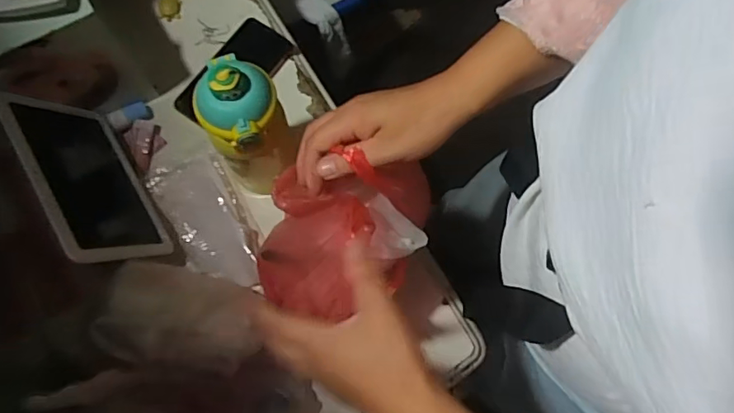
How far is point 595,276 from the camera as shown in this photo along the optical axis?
0.250 metres

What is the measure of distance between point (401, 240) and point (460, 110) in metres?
0.118

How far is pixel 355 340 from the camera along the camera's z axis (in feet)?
1.052

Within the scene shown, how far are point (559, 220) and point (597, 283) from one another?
4.3cm

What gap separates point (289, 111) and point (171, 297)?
0.914 ft

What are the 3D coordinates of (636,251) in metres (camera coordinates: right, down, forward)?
(0.110, 0.018, 0.211)

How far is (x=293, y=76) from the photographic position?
66.5 cm

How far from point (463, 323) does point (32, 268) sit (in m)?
0.485

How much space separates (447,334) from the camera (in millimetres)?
586

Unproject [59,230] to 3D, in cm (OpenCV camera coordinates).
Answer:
(-27.4, 2.2, 46.4)

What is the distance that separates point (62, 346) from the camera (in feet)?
1.768

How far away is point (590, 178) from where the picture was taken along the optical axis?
0.250 metres

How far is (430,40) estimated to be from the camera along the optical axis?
145.9cm

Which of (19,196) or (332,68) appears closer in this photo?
(19,196)

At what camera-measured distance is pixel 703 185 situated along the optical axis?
0.189m

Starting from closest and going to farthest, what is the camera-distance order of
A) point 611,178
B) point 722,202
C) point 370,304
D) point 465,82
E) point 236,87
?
point 722,202 → point 611,178 → point 370,304 → point 465,82 → point 236,87

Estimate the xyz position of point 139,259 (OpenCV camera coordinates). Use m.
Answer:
(-0.230, 0.054, 0.526)

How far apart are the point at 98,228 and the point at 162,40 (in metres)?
0.289

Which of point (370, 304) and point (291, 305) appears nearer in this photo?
point (370, 304)

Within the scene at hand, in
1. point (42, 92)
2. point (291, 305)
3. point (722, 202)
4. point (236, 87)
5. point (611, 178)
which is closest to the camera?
point (722, 202)

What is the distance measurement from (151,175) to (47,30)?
0.188 m

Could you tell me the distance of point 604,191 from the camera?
24.1cm
